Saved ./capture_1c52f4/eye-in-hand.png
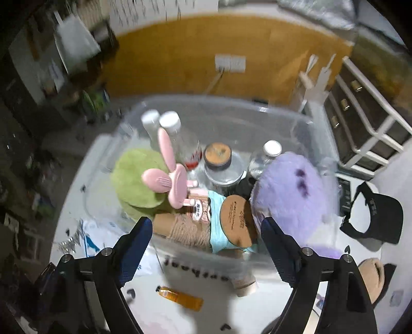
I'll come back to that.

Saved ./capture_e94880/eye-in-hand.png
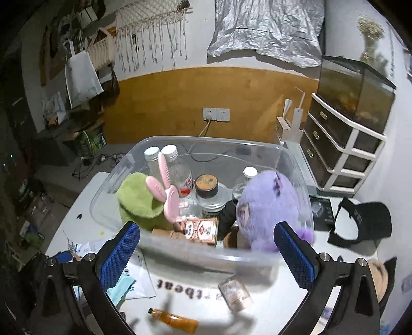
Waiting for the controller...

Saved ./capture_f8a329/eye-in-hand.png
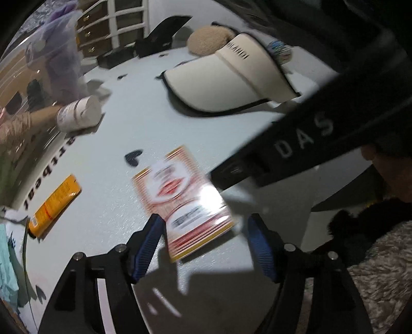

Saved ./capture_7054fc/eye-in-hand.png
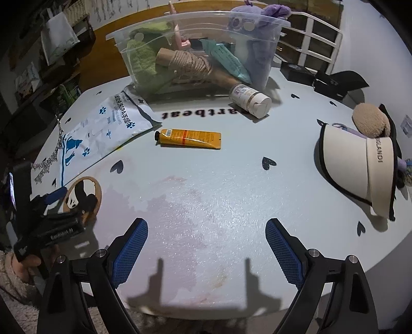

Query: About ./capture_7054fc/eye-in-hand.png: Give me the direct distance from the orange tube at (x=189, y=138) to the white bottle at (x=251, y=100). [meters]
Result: 0.139 m.
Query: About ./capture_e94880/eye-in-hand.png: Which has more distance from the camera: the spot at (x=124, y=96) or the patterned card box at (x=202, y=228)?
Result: The spot at (x=124, y=96).
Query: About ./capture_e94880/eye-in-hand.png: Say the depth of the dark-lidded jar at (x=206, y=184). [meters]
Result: 0.371 m.
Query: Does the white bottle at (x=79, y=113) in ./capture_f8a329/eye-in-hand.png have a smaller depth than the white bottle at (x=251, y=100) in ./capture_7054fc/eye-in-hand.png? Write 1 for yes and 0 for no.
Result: 1
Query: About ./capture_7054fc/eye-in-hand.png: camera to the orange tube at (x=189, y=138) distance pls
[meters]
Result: 0.252 m.
